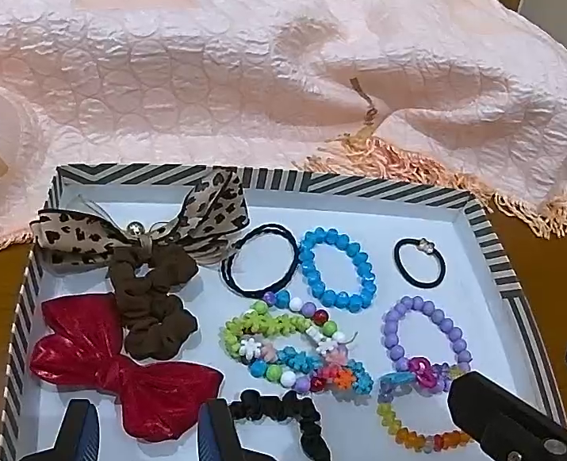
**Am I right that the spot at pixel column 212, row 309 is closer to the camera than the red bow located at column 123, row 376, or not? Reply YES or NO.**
NO

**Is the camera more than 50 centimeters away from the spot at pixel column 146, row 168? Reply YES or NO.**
NO

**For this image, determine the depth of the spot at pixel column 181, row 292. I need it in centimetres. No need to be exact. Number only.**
30

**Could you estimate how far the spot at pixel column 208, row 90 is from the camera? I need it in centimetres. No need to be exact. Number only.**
39

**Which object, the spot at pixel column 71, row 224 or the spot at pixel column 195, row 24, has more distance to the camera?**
spot at pixel column 195, row 24

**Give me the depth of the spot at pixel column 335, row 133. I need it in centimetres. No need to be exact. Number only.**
45

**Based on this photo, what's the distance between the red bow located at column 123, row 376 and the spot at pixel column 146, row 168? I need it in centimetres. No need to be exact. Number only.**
15

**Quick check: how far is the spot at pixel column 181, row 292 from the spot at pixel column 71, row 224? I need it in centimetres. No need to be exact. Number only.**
8

